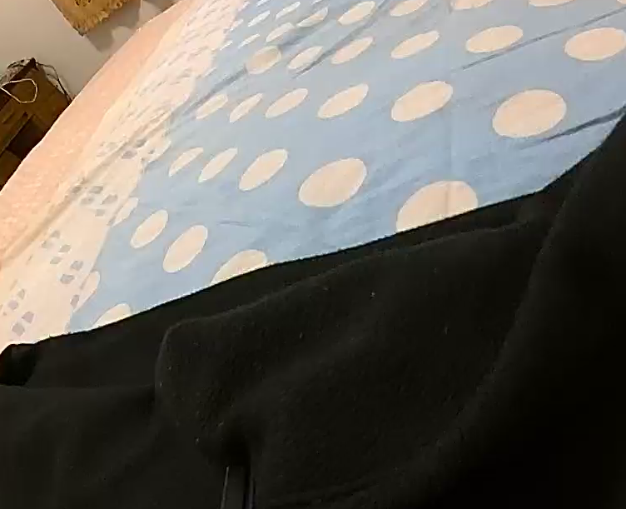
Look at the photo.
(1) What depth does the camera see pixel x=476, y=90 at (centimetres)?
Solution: about 20.7 centimetres
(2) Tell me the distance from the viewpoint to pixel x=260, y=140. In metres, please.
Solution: about 0.289 metres
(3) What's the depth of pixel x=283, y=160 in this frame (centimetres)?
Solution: about 25.5 centimetres
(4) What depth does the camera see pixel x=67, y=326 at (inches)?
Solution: about 10.9 inches
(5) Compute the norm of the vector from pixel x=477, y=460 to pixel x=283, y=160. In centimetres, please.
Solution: about 18.5 centimetres
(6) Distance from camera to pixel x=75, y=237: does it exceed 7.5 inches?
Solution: yes
